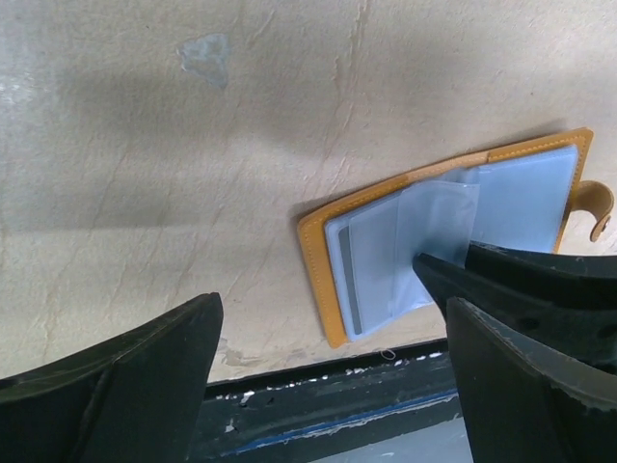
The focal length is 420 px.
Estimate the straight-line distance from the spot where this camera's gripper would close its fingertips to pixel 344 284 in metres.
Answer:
0.067

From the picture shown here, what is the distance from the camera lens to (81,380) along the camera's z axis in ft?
0.251

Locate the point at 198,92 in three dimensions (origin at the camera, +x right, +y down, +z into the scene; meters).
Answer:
(-0.037, -0.047, 0.144)

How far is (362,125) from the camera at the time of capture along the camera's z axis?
171 millimetres

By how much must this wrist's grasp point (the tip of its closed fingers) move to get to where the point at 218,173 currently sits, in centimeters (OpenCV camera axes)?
(-4.3, -4.8, 1.7)

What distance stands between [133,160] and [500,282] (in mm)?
168

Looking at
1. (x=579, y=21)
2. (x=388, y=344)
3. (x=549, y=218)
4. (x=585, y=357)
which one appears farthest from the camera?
(x=388, y=344)

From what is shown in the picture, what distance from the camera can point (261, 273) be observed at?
0.204 meters

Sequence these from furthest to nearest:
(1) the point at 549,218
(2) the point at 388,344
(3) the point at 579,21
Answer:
(2) the point at 388,344 → (1) the point at 549,218 → (3) the point at 579,21

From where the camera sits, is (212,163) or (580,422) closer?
(580,422)

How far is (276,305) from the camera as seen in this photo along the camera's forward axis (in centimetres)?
22.1

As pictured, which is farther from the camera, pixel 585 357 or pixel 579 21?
pixel 579 21

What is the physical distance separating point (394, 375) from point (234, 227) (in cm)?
19.1

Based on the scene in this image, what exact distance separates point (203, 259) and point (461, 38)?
0.467 ft

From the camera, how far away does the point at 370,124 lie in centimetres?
17.2

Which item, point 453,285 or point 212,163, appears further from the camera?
point 453,285

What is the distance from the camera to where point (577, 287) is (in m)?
0.157

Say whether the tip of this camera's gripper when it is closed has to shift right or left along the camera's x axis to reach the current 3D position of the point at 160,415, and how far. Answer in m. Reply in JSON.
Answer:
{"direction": "left", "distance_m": 0.045}

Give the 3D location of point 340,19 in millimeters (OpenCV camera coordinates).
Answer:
(11, -73, 143)

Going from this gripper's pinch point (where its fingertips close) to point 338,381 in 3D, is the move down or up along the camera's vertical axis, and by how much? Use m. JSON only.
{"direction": "down", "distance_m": 0.078}

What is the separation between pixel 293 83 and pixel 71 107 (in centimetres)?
7.1

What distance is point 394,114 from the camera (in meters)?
0.172

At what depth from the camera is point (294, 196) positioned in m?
0.182

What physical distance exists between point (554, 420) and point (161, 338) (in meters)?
0.087

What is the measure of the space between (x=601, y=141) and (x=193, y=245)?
23.2 cm

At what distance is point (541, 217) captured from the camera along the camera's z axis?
24.1 cm

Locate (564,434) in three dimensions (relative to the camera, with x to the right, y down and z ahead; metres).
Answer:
(0.042, 0.033, 0.063)
